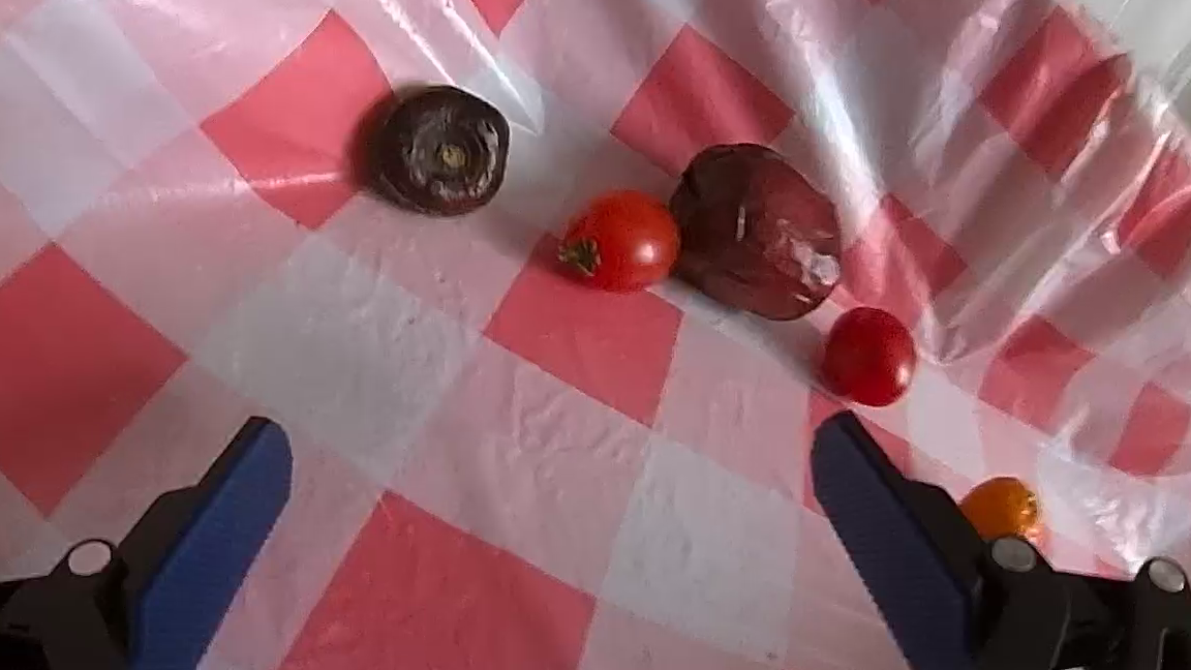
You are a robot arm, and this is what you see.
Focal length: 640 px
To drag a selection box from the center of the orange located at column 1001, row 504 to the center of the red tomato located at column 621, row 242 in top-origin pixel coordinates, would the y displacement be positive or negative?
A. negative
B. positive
A
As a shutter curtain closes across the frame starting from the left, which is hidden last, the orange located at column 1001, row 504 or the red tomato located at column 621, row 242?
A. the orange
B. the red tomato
A
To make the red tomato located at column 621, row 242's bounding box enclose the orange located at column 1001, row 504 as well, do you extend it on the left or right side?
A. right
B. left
A
